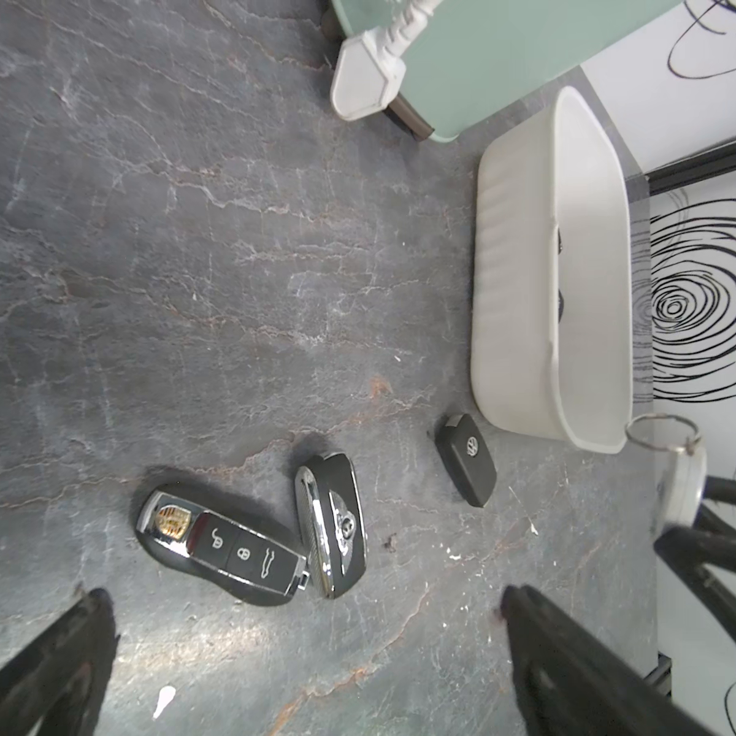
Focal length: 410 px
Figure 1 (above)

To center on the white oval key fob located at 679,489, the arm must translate right.
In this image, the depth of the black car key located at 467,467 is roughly 0.277 metres.
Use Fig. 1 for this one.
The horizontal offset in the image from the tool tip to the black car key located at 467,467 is 0.107 metres right.
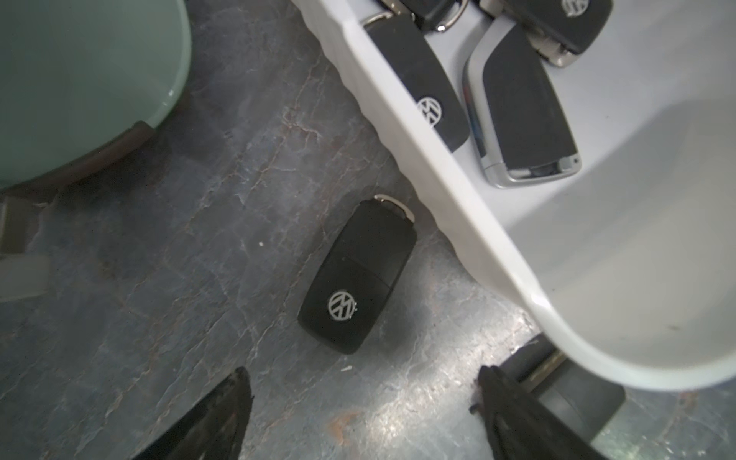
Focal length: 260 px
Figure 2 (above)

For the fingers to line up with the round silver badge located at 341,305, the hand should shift 0.010 metres left.
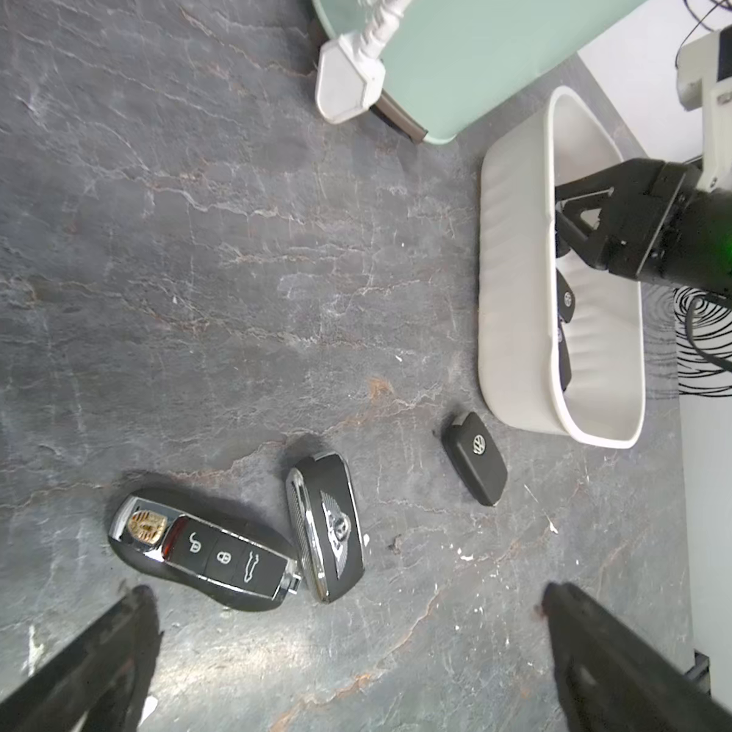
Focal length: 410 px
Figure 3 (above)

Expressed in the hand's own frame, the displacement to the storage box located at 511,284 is 0.112 metres right, 0.009 metres up and 0.217 metres forward.
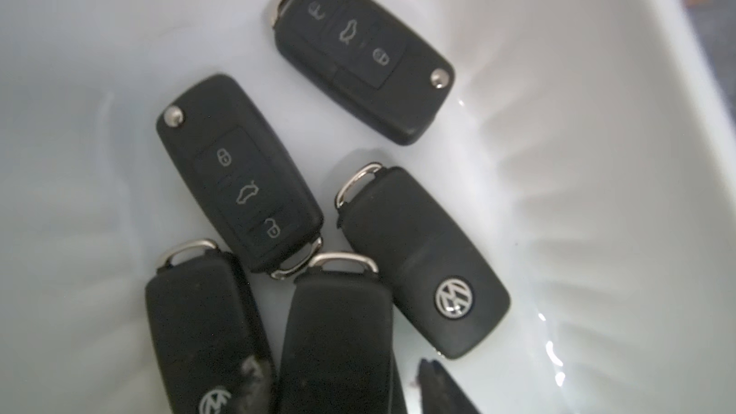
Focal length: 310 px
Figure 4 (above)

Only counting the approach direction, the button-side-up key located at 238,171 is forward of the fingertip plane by 0.032 metres.
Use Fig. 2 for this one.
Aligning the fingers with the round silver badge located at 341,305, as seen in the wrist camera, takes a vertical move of 0.011 metres up.
